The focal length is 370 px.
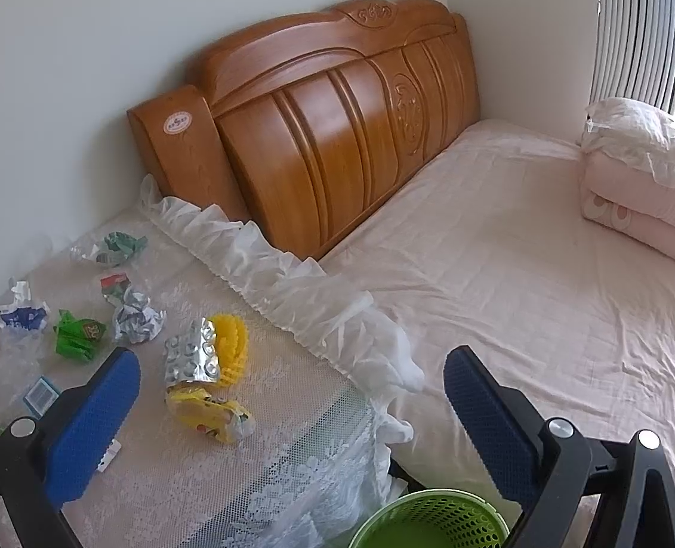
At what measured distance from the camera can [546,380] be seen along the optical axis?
25.60 inches

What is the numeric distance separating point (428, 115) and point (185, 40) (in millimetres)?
820

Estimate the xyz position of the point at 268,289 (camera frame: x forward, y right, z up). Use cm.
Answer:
(44.8, -8.4, -1.9)

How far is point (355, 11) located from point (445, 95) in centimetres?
51.0

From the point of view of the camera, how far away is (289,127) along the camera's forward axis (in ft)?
2.438

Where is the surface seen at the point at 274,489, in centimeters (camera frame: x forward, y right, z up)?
(29.4, -5.2, -20.0)

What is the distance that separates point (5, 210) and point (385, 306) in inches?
31.84

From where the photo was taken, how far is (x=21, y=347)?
39.5 cm

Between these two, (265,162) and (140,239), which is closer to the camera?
(140,239)

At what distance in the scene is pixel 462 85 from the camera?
1303 millimetres

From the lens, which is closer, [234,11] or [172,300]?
[172,300]

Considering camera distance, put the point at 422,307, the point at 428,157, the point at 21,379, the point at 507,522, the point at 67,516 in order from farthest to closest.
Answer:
1. the point at 428,157
2. the point at 422,307
3. the point at 507,522
4. the point at 21,379
5. the point at 67,516

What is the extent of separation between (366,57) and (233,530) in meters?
1.055

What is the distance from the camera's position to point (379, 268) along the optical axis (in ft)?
2.965

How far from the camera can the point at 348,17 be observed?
2.659ft

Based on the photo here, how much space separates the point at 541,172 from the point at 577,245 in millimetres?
400

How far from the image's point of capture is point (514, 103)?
1.441 meters

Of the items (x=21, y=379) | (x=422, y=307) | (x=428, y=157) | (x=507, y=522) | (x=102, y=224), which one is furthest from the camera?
(x=428, y=157)

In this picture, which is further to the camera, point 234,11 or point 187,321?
point 234,11

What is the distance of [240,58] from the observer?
628 millimetres

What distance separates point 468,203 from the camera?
107.5 cm

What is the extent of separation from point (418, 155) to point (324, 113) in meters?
0.467

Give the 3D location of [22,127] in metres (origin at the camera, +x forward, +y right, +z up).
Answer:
(0.425, -0.537, 0.247)
